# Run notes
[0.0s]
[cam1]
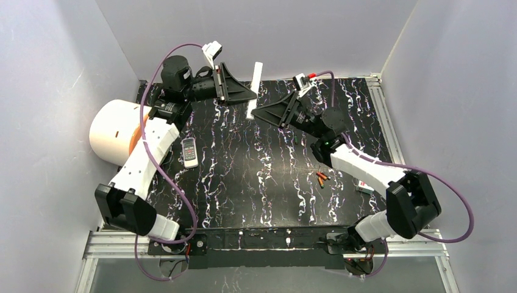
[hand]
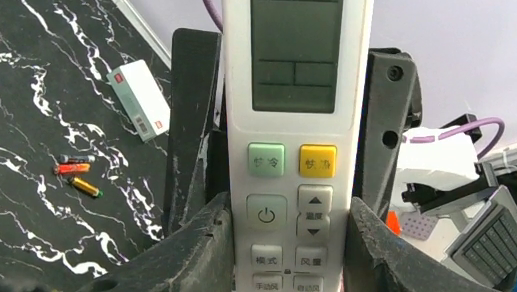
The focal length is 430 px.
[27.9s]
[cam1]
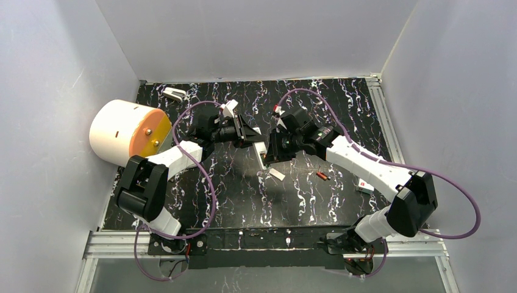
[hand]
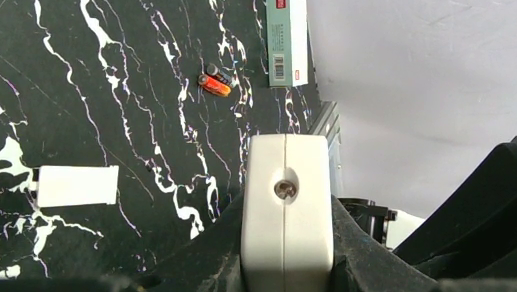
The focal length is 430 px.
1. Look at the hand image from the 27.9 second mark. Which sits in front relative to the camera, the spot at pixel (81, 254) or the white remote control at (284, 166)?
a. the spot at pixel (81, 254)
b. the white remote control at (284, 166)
b
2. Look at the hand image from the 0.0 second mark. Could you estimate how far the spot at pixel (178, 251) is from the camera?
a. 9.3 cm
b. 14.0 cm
a
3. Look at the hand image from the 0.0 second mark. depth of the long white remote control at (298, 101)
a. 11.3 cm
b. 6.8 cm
a
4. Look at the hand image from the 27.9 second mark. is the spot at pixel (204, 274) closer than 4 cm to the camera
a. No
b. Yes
a
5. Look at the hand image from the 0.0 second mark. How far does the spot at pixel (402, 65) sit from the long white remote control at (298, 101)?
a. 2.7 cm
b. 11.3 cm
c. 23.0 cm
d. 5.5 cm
b
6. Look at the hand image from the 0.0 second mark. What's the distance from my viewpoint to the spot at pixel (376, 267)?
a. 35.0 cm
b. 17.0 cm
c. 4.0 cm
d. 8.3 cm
d
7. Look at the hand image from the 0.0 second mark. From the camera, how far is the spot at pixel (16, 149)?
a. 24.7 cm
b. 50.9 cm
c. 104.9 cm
b
